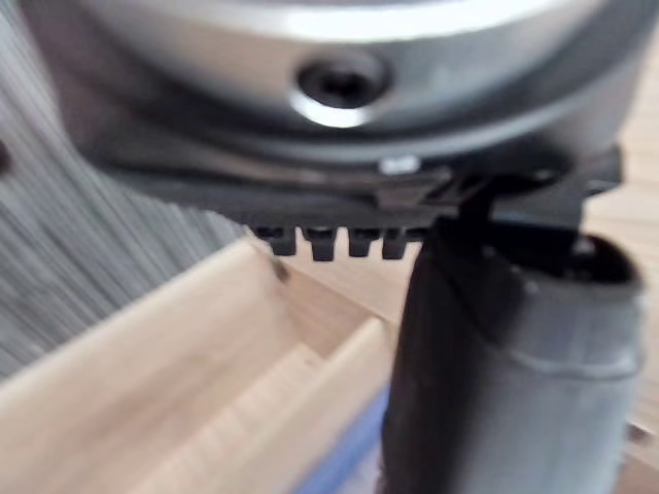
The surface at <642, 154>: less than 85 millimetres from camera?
no
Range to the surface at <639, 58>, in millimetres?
44 millimetres
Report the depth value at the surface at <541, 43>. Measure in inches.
1.7 inches
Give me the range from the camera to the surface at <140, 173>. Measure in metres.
0.055 metres
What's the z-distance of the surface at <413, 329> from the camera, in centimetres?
6.2 centimetres
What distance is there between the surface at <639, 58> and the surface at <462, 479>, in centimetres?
7.1 centimetres
